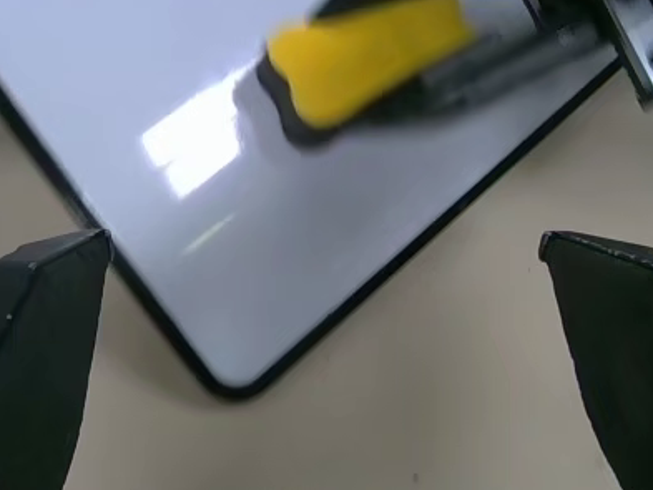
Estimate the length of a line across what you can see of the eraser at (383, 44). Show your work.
True size ≈ 6.0 cm
Endpoints: (273, 100), (459, 7)
Size in the image = √((459 - 273)² + (100 - 7)²) = 208 px
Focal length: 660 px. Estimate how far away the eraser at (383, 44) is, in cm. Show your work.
Distance from the camera = focal length × true size / size in the image = 660 × 6.0 / 208 = 19.0 cm
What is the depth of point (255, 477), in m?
0.168
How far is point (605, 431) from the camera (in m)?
0.086
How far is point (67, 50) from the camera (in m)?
0.182
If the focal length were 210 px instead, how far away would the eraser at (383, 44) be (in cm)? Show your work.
Distance from the camera = focal length × true size / size in the image = 210 × 6.0 / 208 = 6.1 cm
